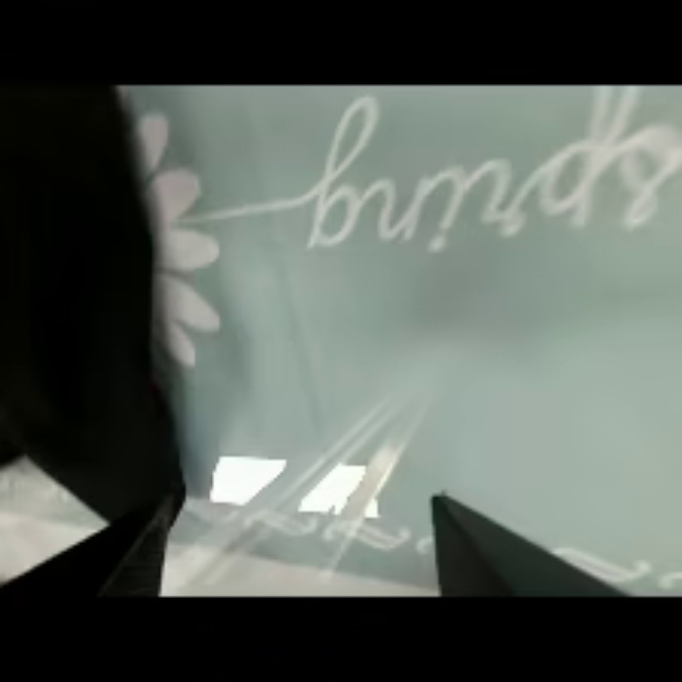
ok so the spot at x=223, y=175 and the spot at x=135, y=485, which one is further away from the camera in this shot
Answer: The spot at x=135, y=485
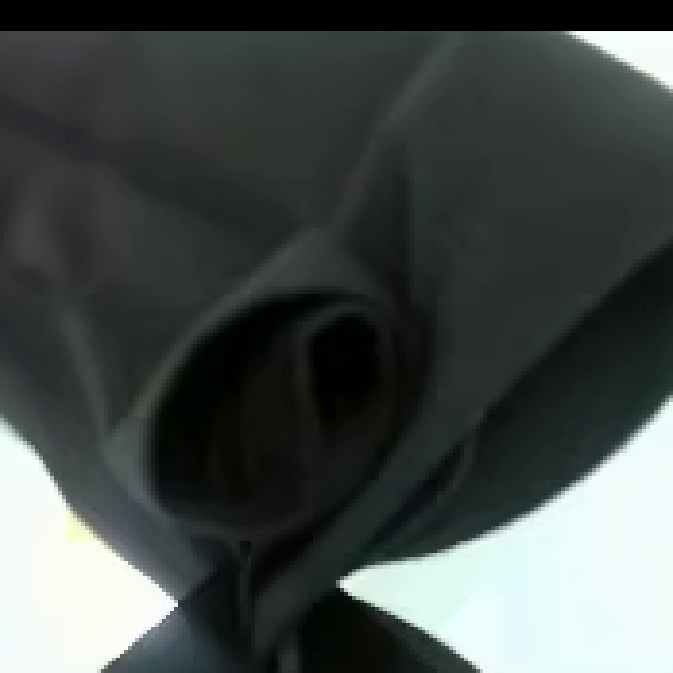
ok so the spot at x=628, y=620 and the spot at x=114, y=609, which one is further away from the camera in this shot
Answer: The spot at x=114, y=609
